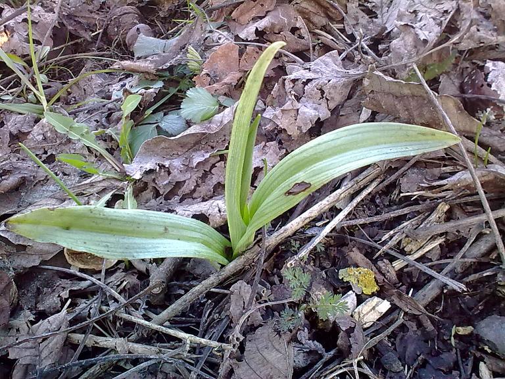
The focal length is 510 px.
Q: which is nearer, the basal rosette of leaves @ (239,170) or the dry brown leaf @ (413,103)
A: basal rosette of leaves
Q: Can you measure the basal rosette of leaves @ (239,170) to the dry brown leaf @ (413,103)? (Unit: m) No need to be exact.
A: 0.12
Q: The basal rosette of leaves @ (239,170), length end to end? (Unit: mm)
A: 213
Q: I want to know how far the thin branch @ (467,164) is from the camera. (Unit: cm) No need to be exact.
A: 27
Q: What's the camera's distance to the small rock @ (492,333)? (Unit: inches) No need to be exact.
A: 10
